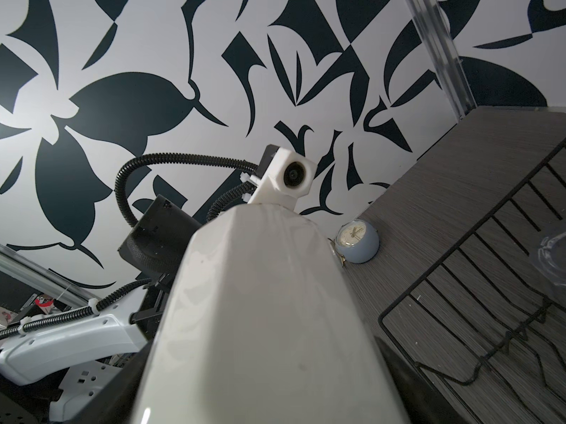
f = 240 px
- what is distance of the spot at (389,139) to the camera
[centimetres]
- roughly 64.0 centimetres
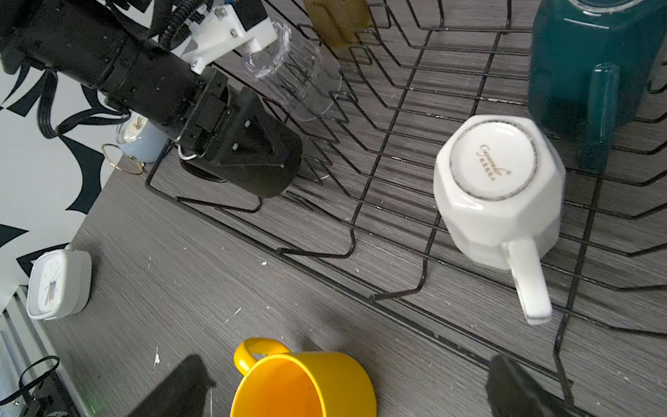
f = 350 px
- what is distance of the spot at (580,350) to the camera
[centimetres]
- roughly 25.7 centimetres
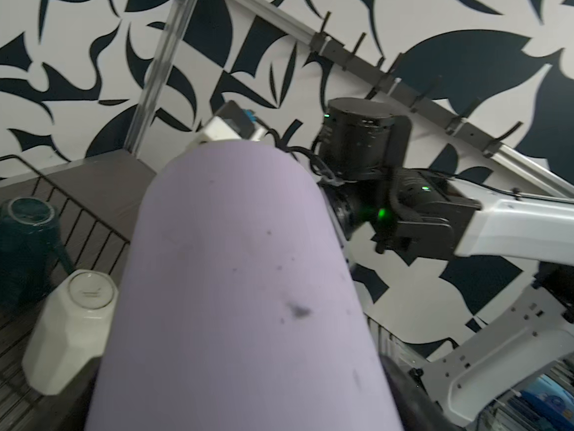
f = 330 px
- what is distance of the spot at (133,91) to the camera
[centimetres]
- roughly 76.5 centimetres
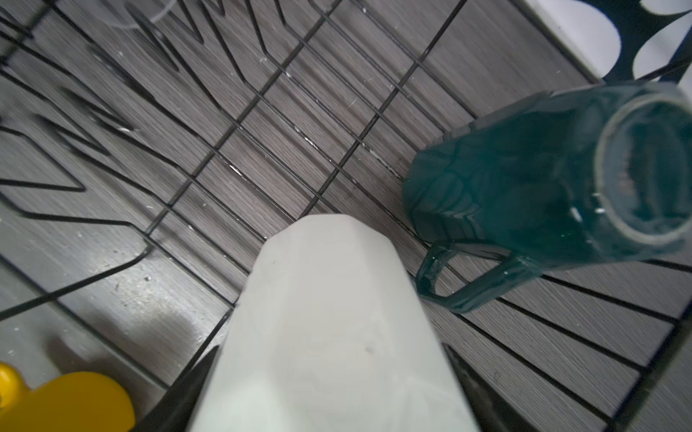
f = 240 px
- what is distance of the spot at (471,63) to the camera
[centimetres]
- roughly 21.9 centimetres
